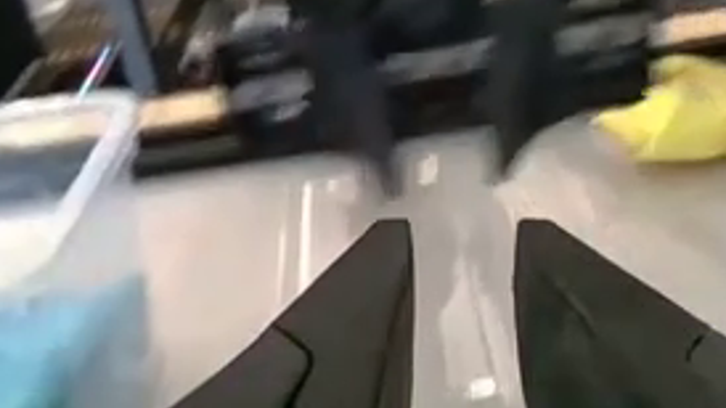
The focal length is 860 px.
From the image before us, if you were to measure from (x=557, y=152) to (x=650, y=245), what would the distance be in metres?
0.137

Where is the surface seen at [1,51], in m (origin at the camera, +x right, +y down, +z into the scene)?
(-1.449, -0.615, 3.440)

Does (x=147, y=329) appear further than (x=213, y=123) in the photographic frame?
No

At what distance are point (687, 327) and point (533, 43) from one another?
0.262m

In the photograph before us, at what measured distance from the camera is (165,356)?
1.668 feet

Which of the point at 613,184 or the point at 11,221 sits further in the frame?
the point at 613,184

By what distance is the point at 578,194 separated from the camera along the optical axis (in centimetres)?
58.5

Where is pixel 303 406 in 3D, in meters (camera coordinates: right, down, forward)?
(-0.004, 0.014, 0.063)

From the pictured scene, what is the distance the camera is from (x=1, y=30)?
11.262 feet

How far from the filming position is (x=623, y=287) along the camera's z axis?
3.32 inches

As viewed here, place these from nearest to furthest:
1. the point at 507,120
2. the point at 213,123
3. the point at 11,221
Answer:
the point at 507,120 → the point at 11,221 → the point at 213,123

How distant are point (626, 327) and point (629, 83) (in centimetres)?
28.9

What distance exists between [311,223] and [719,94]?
299 millimetres

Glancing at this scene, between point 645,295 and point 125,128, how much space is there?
1.164 feet

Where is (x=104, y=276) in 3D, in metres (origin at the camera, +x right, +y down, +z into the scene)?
(-0.131, 0.036, 0.446)

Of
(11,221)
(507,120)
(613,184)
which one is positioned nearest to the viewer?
(507,120)

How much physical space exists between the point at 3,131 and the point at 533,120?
0.280 metres

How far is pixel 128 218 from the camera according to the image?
0.462 meters

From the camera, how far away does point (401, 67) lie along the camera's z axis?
343 millimetres

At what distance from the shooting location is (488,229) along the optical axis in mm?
565

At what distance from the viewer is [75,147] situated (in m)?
0.448

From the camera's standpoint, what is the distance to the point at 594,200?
0.575m

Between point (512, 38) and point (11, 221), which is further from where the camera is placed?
point (11, 221)
